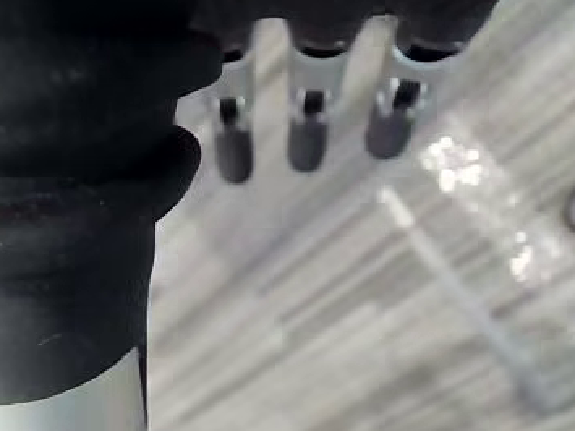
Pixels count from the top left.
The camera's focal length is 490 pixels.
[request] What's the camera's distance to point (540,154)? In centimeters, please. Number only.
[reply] 54.1
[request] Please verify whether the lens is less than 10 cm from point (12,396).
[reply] Yes
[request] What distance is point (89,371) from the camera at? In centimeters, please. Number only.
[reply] 6.7
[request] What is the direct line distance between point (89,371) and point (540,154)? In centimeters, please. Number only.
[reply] 56.7
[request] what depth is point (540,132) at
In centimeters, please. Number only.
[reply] 53.9
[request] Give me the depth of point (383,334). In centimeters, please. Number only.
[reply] 63.2
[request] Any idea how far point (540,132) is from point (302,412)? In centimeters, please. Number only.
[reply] 47.0
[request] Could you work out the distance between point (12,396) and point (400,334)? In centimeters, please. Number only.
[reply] 60.0
